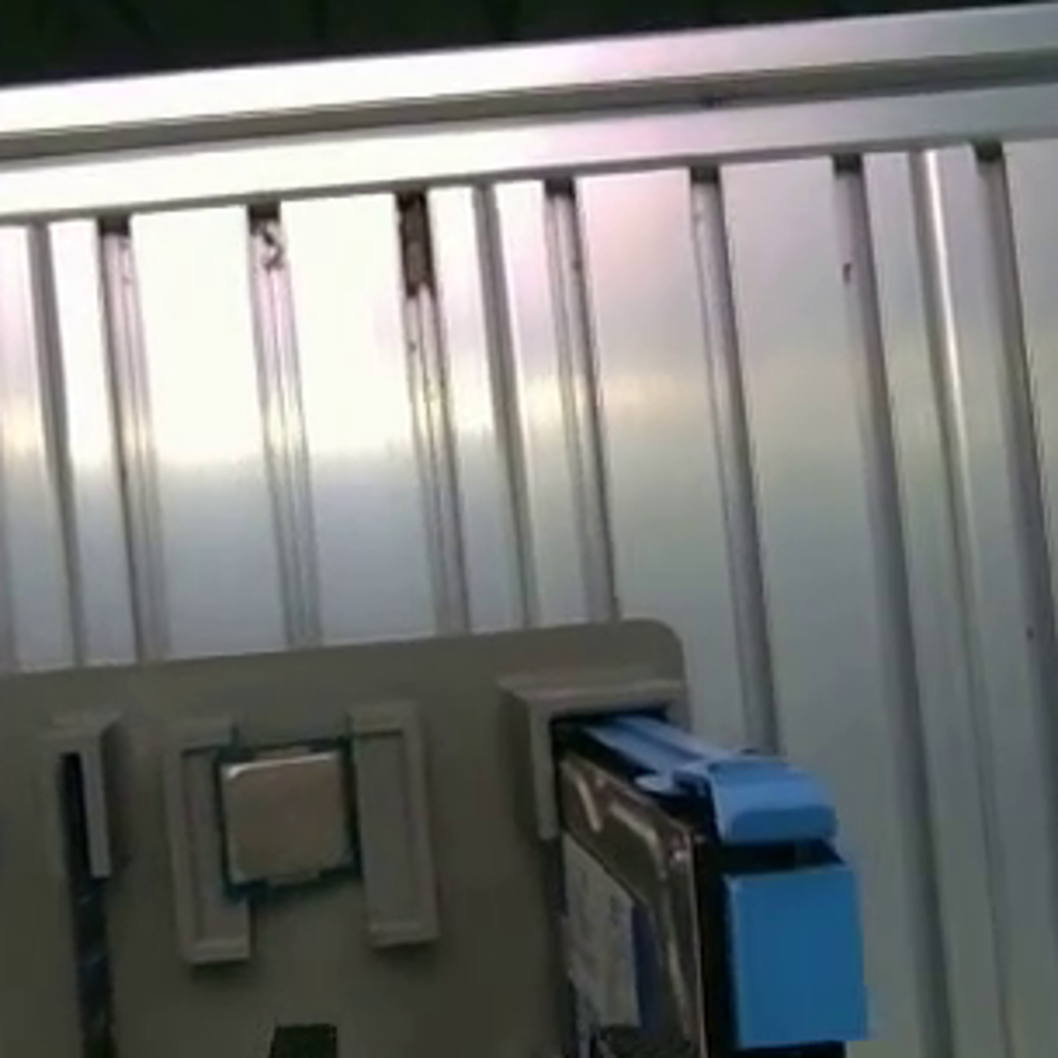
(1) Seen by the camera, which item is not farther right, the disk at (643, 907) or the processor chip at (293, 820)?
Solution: The processor chip.
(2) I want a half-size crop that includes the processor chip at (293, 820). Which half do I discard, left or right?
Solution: Right.
